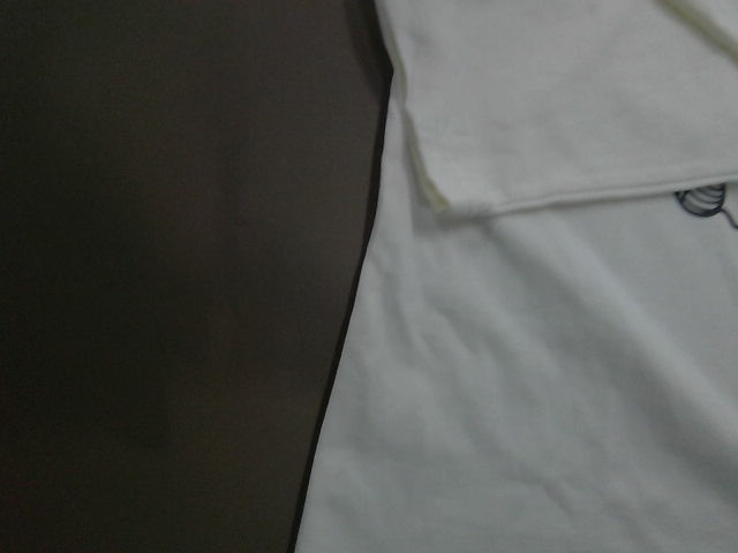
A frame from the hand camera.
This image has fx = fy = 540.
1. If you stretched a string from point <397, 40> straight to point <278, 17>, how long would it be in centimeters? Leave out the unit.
5.1
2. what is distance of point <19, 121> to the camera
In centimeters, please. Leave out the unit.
20.0
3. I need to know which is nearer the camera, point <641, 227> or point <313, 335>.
point <313, 335>
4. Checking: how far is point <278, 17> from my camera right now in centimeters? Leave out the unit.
22.5
